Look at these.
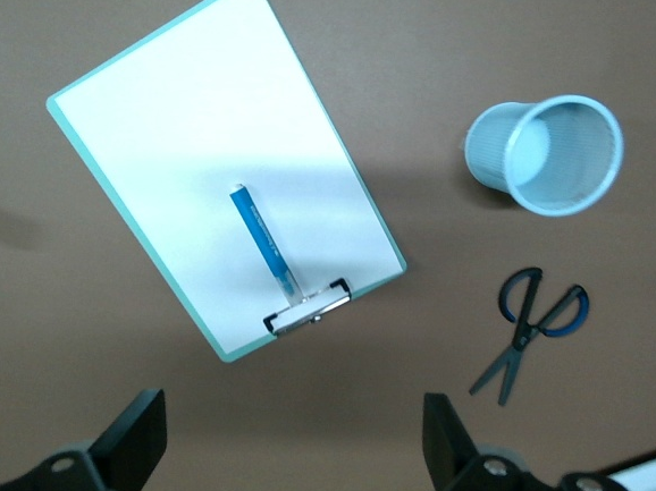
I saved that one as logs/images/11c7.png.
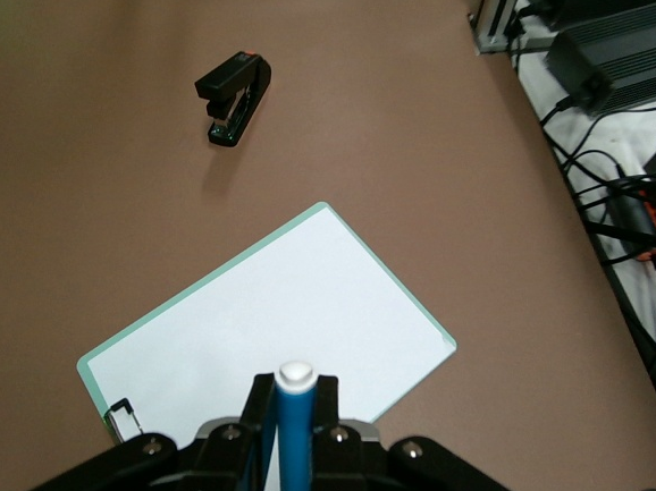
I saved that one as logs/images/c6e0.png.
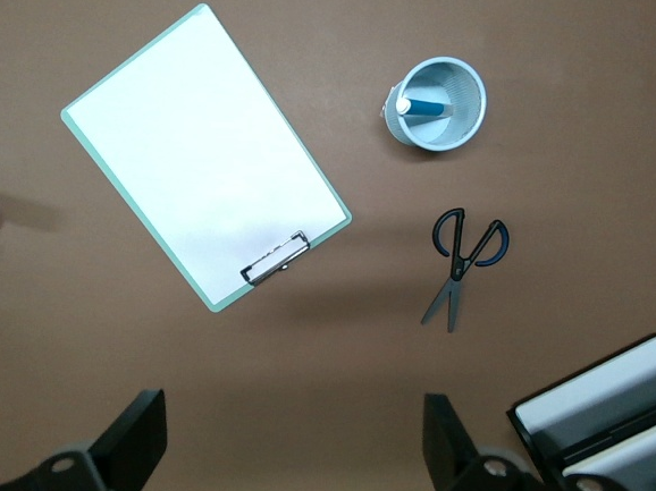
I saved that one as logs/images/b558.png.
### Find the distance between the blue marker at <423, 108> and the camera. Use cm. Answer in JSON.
{"value_cm": 48.9}

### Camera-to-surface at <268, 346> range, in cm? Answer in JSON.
{"value_cm": 58.5}

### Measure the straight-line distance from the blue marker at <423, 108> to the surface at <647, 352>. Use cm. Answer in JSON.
{"value_cm": 43.3}

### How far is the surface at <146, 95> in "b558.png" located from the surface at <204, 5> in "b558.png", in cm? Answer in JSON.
{"value_cm": 12.5}

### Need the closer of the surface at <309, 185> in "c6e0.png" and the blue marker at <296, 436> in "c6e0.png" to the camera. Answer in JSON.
{"value": "blue marker at <296, 436> in \"c6e0.png\""}

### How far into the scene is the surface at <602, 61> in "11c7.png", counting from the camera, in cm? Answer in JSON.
{"value_cm": 40.0}

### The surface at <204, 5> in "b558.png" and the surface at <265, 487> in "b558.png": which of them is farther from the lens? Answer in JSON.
{"value": "surface at <265, 487> in \"b558.png\""}

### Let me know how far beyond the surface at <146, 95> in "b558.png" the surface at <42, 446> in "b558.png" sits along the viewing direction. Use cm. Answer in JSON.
{"value_cm": 9.2}

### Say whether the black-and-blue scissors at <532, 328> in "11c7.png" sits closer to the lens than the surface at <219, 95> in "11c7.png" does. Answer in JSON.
{"value": false}

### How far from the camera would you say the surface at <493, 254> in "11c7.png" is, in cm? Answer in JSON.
{"value_cm": 44.8}

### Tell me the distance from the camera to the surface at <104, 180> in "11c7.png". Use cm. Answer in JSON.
{"value_cm": 41.8}

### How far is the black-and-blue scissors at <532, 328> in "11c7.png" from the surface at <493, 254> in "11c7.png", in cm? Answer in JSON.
{"value_cm": 9.6}

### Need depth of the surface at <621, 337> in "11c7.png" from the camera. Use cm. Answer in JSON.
{"value_cm": 47.7}

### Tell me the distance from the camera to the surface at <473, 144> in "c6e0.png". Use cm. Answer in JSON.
{"value_cm": 55.7}

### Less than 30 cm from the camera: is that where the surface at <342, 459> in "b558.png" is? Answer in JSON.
{"value": false}

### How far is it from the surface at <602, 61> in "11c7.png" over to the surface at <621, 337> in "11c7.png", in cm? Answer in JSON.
{"value_cm": 28.9}

